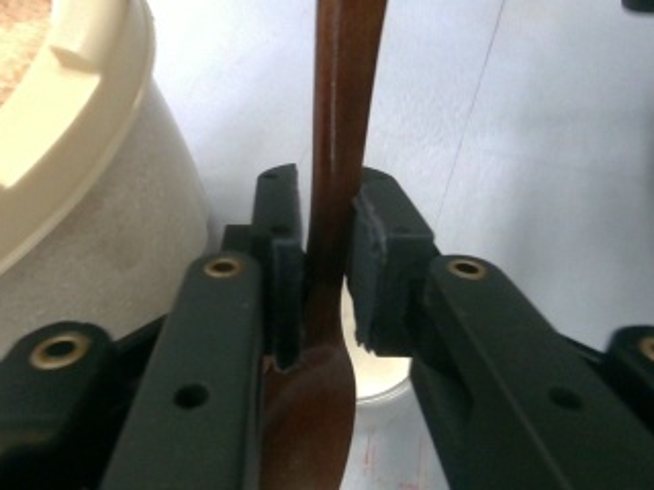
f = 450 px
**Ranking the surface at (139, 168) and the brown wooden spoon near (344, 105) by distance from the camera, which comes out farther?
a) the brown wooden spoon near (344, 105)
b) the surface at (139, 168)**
b

